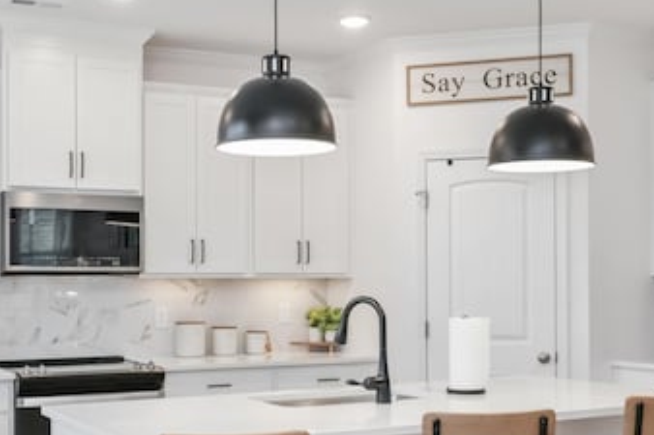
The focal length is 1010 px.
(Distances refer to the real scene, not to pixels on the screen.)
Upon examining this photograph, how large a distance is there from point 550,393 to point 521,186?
1918 millimetres

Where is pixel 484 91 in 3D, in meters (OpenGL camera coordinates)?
(0.85, 0.68, -5.56)

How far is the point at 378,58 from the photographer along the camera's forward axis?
584 cm

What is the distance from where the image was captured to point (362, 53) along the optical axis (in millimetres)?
5979

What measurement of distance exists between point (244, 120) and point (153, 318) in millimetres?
2922

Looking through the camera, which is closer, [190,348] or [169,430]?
[169,430]

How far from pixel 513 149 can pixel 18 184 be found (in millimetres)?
2582

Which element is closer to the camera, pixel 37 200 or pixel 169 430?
pixel 169 430

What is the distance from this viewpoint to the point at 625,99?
5.56m

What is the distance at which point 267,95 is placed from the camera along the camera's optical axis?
3.11 m

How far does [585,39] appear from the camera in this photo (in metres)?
5.43

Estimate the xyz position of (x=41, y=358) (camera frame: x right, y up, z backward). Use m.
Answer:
(-1.55, -0.77, -5.41)

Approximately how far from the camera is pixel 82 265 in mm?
5162

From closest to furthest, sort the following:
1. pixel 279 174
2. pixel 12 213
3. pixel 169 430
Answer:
pixel 169 430
pixel 12 213
pixel 279 174

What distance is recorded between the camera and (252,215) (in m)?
5.79

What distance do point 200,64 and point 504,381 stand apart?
2804 mm

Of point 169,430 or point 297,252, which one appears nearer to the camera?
point 169,430

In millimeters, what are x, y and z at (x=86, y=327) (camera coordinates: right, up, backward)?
(-1343, -614, -5579)

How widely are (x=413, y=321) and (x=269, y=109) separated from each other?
8.96ft

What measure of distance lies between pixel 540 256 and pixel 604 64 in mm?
1064

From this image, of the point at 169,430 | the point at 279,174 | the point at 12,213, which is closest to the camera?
the point at 169,430

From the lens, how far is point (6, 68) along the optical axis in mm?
5018

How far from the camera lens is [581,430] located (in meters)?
3.76
